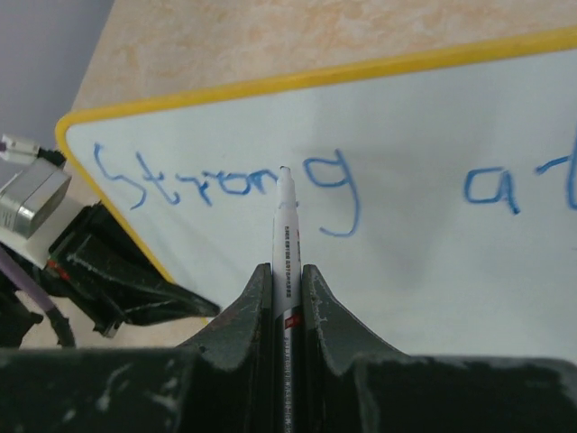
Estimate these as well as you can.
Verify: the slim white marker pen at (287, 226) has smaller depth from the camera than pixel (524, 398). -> no
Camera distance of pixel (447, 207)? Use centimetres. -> I'd say 19.4 centimetres.
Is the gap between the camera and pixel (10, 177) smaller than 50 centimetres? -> no
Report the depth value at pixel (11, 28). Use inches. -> That's 24.9 inches.
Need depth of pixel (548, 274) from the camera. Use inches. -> The depth is 8.3 inches.
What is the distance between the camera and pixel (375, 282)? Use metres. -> It's roughly 0.243 metres from the lens.
